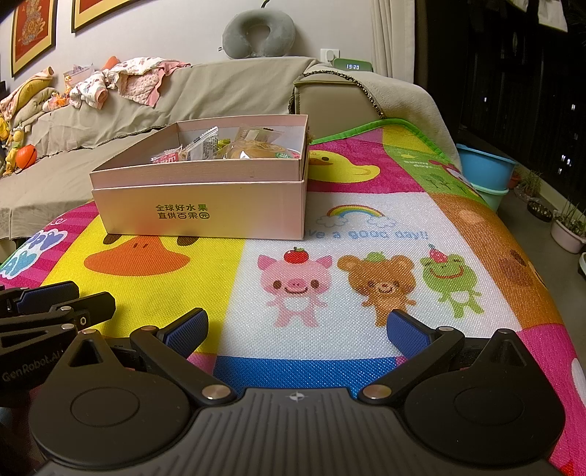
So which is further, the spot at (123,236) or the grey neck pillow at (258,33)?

the grey neck pillow at (258,33)

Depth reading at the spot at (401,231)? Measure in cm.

23.0 centimeters

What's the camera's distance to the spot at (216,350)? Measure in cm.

13.7 centimeters

